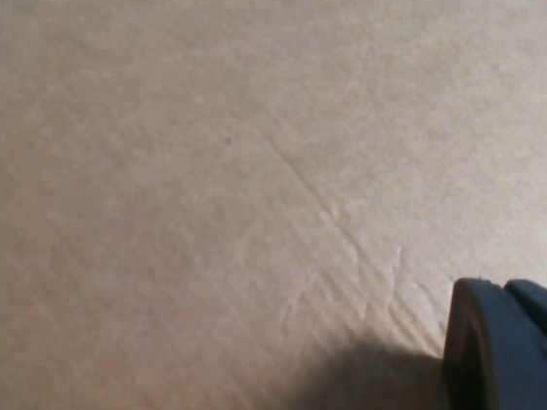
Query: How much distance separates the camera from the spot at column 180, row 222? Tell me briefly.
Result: I'd estimate 10.8 centimetres.
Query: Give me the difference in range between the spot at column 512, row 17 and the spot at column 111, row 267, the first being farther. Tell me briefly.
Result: About 10.0 centimetres further away.
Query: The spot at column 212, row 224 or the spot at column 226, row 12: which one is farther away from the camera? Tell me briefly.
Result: The spot at column 226, row 12 sits farther back.
